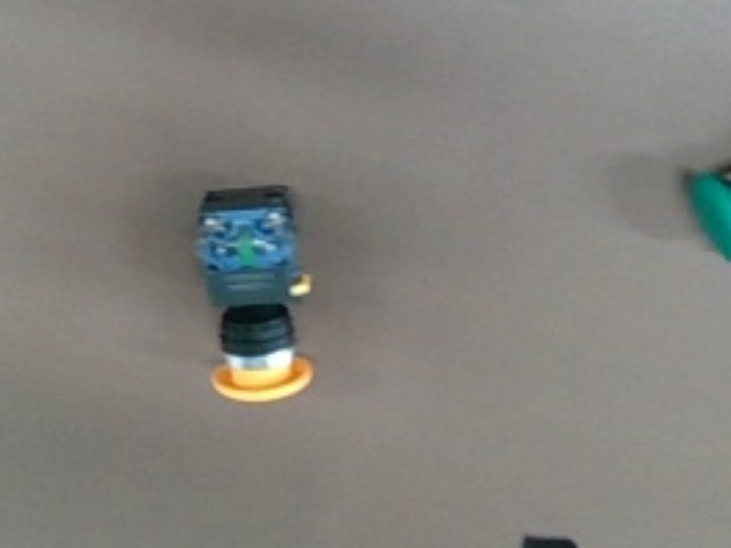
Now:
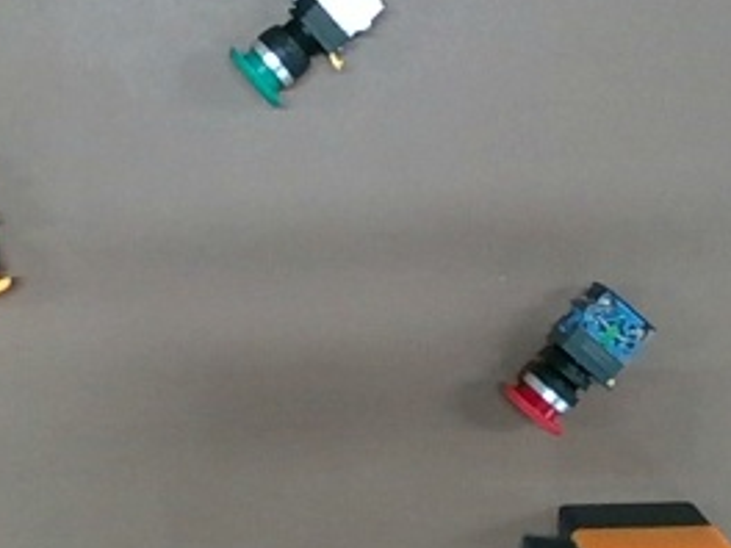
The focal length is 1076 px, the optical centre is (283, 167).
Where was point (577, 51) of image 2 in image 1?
out of view
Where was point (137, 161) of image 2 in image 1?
[512, 263]
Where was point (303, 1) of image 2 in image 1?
out of view
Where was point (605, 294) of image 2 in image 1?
out of view
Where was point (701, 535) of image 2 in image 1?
out of view
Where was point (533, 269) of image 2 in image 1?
out of view
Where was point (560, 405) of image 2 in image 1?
out of view
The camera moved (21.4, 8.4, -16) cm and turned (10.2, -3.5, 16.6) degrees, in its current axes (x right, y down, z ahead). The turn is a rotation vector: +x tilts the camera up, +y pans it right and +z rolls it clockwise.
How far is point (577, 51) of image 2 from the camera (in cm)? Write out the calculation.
In image 1: out of view, so can't triangulate
Depth: about 56.1 cm
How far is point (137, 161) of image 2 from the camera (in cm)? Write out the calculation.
In image 1: (512, 263)
Lens distortion: small
Corrected for the turn = (512, 263) rotated by (-10.2, 3.5, -16.6) degrees = (635, 378)
Disparity in x = 635 - 137 = 498 px
Pixels from centre = 635 - 283 = 352 px
Depth = (focal length * move right - pixels from centre * move ahead) / disparity = (1076 * 21.4 - 352 * (-16)) / 498 = (23026.4 - (-5632)) / 498 = 28658.4 / 498 = 57.5 cm
